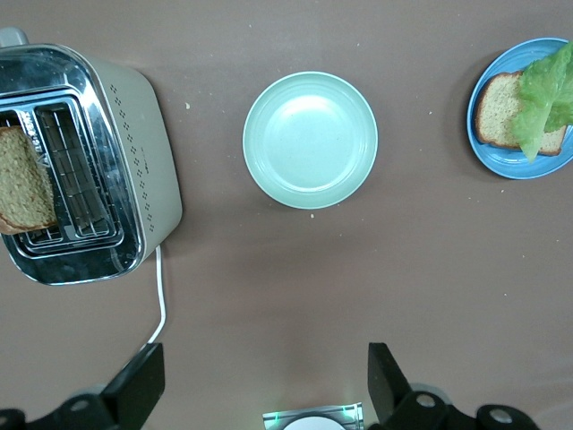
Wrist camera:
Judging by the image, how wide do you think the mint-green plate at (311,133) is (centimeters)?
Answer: 19.8 centimeters
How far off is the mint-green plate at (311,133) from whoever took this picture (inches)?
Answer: 20.6 inches
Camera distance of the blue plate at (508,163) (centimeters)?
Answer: 53.8 centimeters
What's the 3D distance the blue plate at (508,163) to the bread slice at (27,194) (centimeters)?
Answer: 64.4 centimeters
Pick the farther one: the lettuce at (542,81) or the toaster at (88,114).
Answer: the lettuce
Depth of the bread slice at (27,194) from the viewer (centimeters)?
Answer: 35.9 centimeters
